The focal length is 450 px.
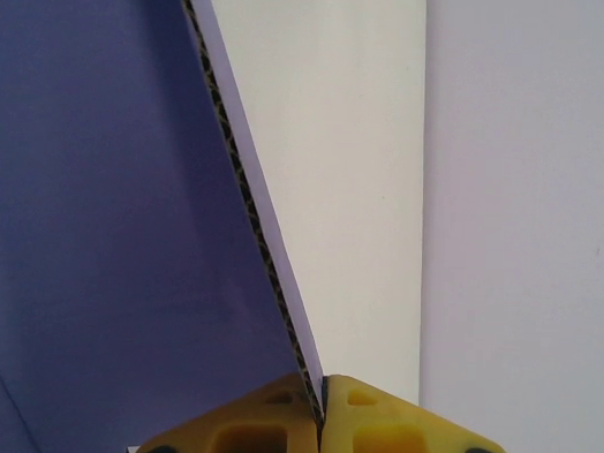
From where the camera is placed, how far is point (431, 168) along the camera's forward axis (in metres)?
0.497

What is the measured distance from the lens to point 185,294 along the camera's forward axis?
12.5 cm

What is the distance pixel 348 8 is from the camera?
33.2cm

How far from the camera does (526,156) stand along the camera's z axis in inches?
17.31

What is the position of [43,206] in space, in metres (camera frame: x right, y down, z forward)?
(-0.069, -0.005, 0.122)

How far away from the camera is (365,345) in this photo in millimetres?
403

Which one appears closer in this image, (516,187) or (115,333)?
(115,333)

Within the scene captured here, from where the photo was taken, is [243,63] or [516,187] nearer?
[243,63]

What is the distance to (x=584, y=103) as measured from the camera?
40.4 cm

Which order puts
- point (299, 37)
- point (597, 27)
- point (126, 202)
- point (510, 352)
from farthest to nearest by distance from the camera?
point (510, 352), point (597, 27), point (299, 37), point (126, 202)

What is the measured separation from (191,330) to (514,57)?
0.434 m

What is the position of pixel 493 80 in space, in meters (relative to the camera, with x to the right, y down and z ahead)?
(0.194, -0.148, 0.446)

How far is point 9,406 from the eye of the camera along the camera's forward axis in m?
0.135

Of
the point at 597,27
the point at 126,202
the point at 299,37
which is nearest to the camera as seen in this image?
the point at 126,202

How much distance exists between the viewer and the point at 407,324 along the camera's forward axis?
1.602 feet

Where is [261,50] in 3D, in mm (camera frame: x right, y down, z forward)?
(-23, -99, 256)

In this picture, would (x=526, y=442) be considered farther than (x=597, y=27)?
Yes

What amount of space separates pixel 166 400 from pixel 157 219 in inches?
2.10

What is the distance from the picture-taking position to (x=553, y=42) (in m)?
0.411

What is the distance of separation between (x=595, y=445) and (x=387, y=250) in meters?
0.300

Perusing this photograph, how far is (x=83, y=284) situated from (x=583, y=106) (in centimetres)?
44.5

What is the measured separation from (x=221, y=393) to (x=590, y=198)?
1.371 feet

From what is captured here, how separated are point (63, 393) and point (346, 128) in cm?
26.5
